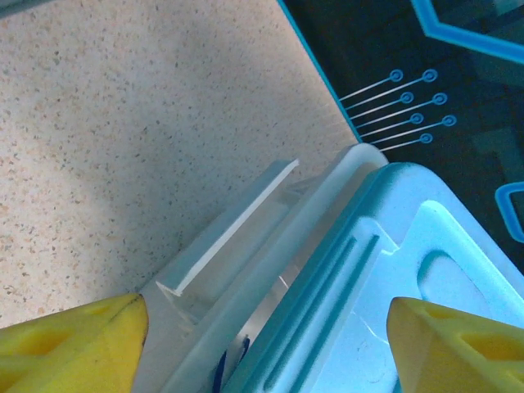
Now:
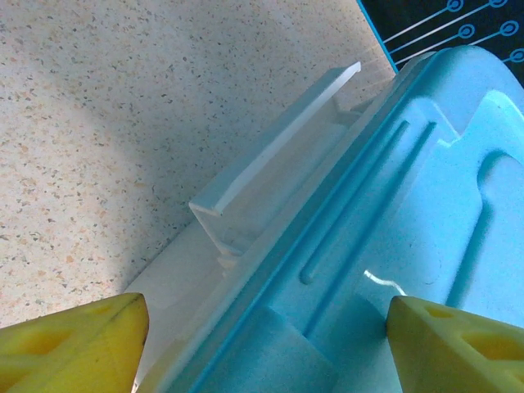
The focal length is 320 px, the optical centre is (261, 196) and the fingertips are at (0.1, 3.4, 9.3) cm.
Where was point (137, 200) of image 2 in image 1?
[109, 252]
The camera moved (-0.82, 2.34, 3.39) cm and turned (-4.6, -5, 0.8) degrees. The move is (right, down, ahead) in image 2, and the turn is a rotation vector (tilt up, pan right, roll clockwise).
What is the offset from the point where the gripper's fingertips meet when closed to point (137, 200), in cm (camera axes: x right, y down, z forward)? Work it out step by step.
In image 1: (109, 252)
Lens distortion: small
With the camera's turn undone = (109, 252) rotated by (4.6, 5, -0.8) degrees = (144, 226)
Disparity in y = 226 − 200 = 26 px
Pixels from centre = 226 − 196 = 30 px
Depth = (focal length × move down − pixels from centre × move ahead) ÷ disparity = (320 × 2.34 − 30 × 3.39) ÷ 26 = (748.8 − 101.7) ÷ 26 = 647.1 ÷ 26 = 24.9 cm
Right of the camera = (x − centre x) × depth ÷ focal length = (137 − 261) × 24.9 ÷ 320 = -9.6 cm
Down from the camera = (y − centre y) × depth ÷ focal length = (200 − 196) × 24.9 ÷ 320 = 0.3 cm
From the fingertips = (right, down, depth) − fingertips = (-9.6, 0.3, 24.9) − (0.1, 3.4, 9.3) = (-9.7, -3.1, 15.6) cm
Would closing now pinch that exact spot? no
